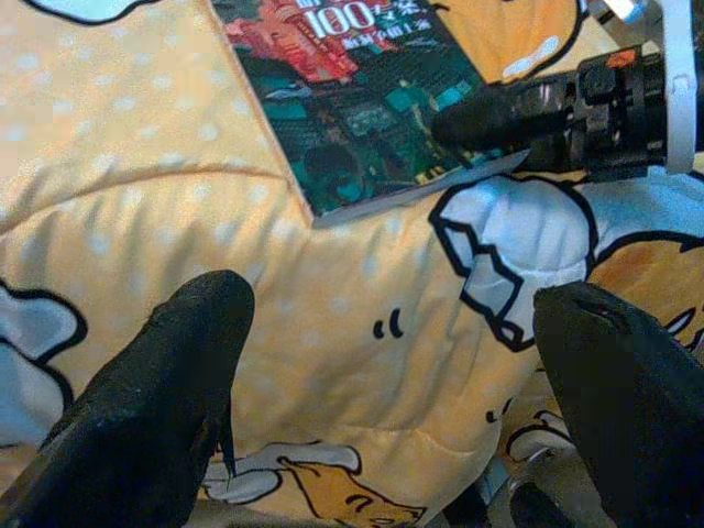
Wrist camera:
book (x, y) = (352, 122)
